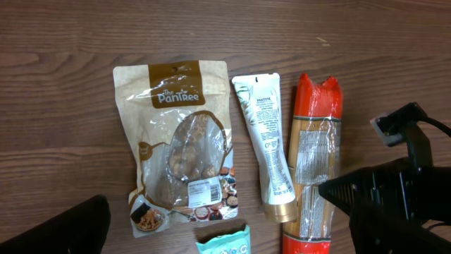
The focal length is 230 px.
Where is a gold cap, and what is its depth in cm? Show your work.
Location: (280, 214)
Edges: (265, 214), (296, 209)
Apparent span = sqrt((296 - 265)^2 + (214 - 209)^2) = 31 px
True span: about 4.4 cm
Depth = focal length * true span / apparent span = 230 * 4.4 / 31 = 32.6 cm
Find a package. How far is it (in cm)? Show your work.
Location: (173, 94)
Edges: (170, 63), (183, 222)
Apparent span = sqrt((183 - 170)^2 + (222 - 63)^2) = 160 px
True span: about 21.6 cm
Depth = focal length * true span / apparent span = 230 * 21.6 / 160 = 31.1 cm
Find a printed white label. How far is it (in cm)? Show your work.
Location: (204, 189)
Edges: (188, 195), (220, 189)
Apparent span = sqrt((220 - 188)^2 + (195 - 189)^2) = 33 px
True span: about 4.5 cm
Depth = focal length * true span / apparent span = 230 * 4.5 / 33 = 31.4 cm
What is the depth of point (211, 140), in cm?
32.2
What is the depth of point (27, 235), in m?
0.062
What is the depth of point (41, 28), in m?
0.291
